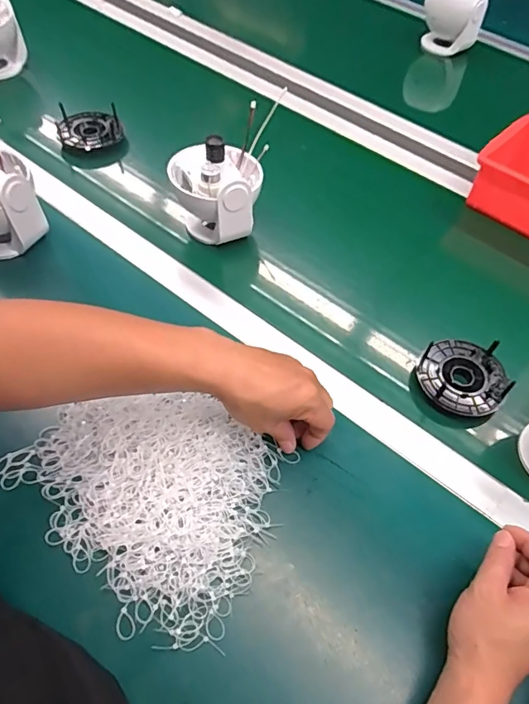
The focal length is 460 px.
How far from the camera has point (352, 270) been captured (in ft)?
3.071

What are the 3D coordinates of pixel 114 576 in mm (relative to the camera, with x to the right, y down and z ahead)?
(-129, 196, 381)

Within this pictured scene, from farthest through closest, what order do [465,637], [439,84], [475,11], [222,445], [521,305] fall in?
[439,84]
[475,11]
[521,305]
[222,445]
[465,637]

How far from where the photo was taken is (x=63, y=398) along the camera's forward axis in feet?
1.273

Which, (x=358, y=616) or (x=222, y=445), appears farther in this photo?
(x=222, y=445)

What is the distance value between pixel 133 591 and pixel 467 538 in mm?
304

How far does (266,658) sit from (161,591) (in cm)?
10.4

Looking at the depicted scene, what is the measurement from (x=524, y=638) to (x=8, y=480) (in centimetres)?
46.1

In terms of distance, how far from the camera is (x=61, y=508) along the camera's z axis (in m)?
0.420

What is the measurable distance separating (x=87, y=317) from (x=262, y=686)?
0.328 m

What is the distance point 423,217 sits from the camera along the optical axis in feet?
2.690

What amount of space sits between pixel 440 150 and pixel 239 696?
0.850 metres

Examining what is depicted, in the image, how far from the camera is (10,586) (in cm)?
38.3

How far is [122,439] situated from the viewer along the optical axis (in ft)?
1.445

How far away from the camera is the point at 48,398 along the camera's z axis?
38.4 cm

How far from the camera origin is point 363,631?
364 mm

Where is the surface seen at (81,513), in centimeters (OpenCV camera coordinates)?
(-16.7, 15.0, 41.3)

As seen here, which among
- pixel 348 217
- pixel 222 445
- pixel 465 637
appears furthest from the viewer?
pixel 348 217

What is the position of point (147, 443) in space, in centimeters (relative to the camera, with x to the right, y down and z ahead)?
(-11.0, 9.0, 43.5)

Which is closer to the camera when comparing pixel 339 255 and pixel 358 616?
pixel 358 616

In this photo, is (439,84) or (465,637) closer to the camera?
(465,637)

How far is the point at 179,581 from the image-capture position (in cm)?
37.5

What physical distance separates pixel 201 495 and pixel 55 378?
15.7cm
